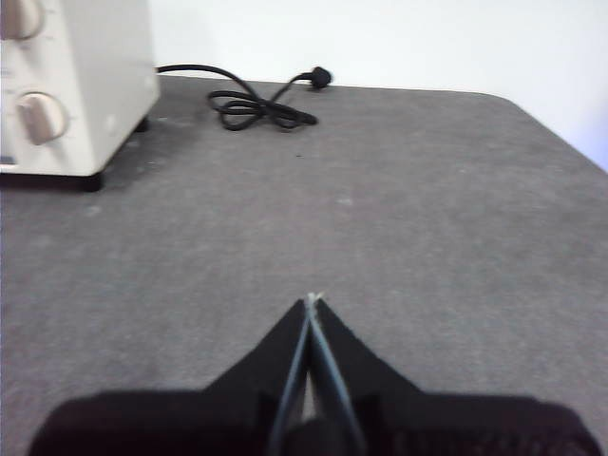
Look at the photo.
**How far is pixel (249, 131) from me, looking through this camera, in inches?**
I'd say 21.4 in.

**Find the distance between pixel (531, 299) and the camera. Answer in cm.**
About 32.0 cm from the camera.

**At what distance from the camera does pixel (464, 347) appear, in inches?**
Pixel (464, 347) sits about 10.9 in away.

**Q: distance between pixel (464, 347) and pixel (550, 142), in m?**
approx 0.438 m

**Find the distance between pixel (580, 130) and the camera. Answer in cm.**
That's 76.8 cm.

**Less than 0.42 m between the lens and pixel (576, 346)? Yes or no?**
Yes.

